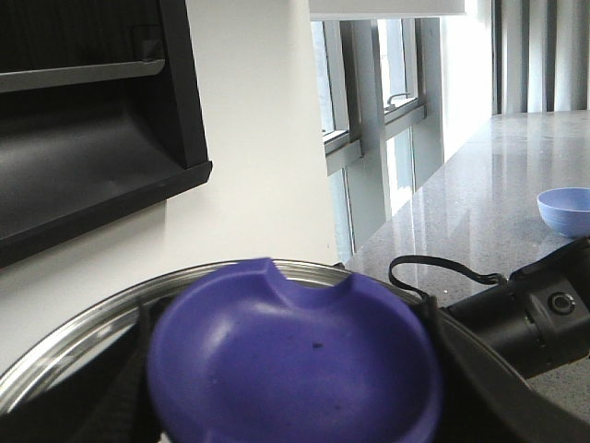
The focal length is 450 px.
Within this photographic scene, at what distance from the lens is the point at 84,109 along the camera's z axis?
1.364 feet

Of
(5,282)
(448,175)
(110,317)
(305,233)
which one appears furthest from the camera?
(448,175)

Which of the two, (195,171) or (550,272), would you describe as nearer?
(550,272)

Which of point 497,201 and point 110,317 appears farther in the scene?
point 497,201

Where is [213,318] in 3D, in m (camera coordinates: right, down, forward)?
(-0.018, 0.026, 0.101)

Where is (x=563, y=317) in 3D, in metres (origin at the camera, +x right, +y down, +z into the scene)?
(0.154, 0.066, 0.264)

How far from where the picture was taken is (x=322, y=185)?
0.84 m

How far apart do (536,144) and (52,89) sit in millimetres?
1680

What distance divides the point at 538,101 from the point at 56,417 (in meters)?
2.61

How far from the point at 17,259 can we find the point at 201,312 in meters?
0.29

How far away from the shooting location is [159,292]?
7.13 inches

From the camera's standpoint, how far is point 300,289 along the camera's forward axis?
10.9 cm

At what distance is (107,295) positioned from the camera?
468 millimetres

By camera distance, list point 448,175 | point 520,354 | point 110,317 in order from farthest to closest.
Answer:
point 448,175
point 520,354
point 110,317

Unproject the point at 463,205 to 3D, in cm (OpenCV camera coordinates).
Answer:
(42.9, 0.5, 116.7)

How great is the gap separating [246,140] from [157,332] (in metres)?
0.56

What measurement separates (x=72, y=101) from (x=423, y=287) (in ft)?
2.08

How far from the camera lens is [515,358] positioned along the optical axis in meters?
0.27

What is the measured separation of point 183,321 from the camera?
97 mm

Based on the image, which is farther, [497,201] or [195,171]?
[497,201]

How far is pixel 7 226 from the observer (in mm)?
325

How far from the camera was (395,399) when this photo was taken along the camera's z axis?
8.8cm

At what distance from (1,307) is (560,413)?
1.400 ft
